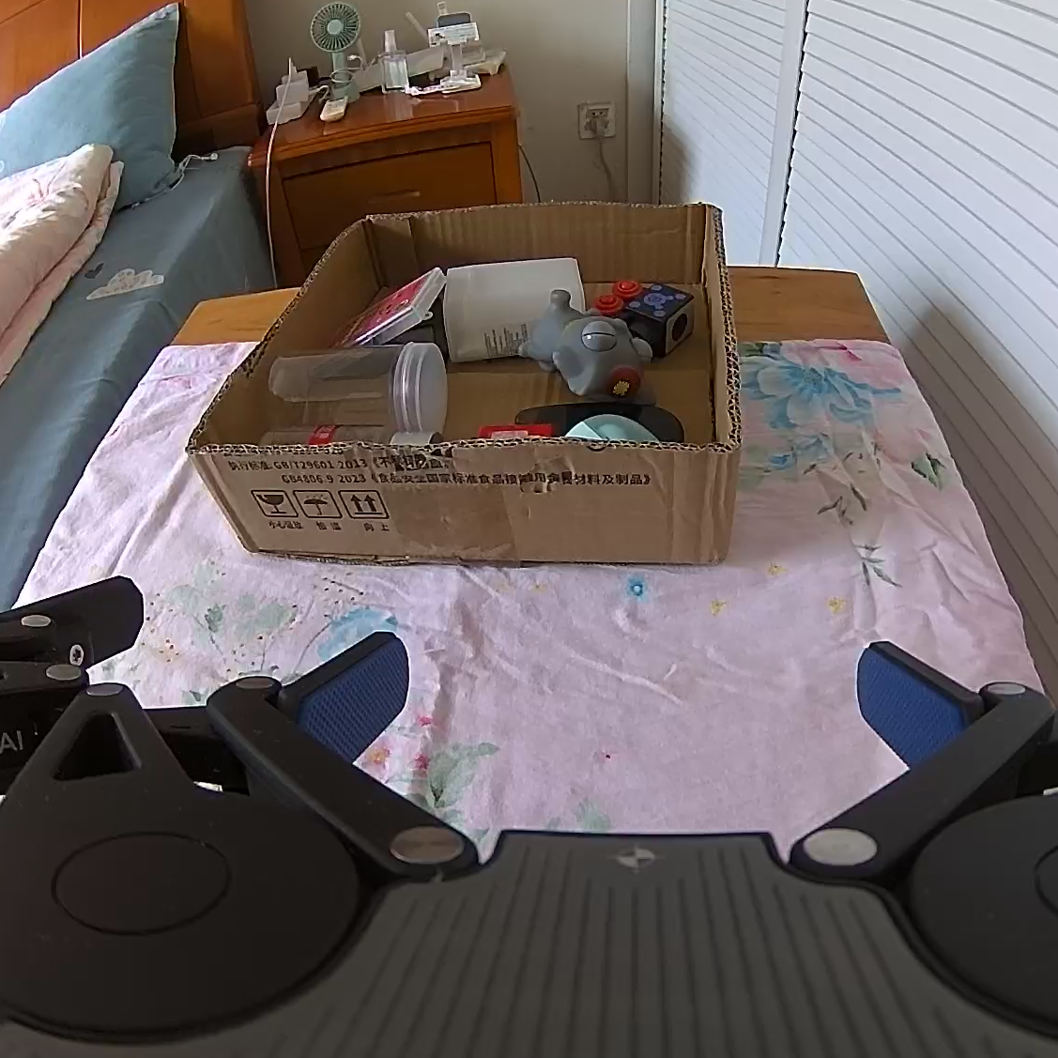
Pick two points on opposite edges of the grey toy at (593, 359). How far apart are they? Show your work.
Physical span ≈ 4.4 cm
Edge pixels: (575, 394), (616, 319)
Apparent span = sqrt((616 - 575)^2 + (394 - 319)^2) = 85 px
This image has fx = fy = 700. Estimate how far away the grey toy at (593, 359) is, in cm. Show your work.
Depth = focal length * physical span / apparent span = 700 * 4.4 / 85 = 36.2 cm
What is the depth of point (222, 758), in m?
0.07
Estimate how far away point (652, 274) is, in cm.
47.9
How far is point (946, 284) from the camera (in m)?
0.53
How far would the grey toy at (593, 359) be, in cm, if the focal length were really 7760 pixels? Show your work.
Depth = focal length * physical span / apparent span = 7760 * 4.4 / 85 = 401.7 cm
